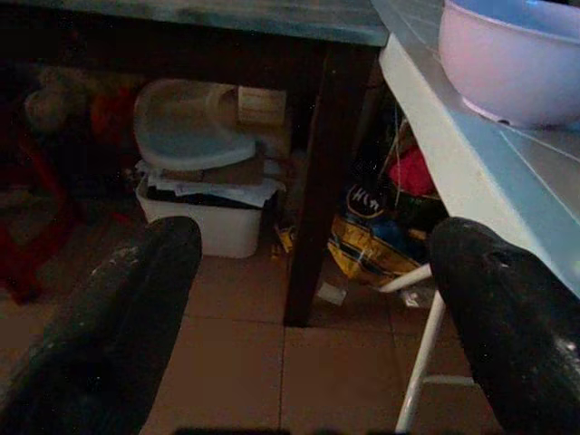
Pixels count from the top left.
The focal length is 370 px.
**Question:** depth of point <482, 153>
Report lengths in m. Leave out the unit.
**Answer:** 0.230

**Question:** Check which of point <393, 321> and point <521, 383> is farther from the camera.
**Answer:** point <393, 321>

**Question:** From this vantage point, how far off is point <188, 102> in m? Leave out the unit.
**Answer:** 1.031

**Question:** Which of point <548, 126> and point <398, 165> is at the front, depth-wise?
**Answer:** point <548, 126>

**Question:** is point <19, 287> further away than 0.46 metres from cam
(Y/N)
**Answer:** Y.

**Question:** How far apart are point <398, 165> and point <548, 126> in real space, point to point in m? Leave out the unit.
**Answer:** 0.704

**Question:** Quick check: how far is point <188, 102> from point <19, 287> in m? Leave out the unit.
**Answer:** 0.615

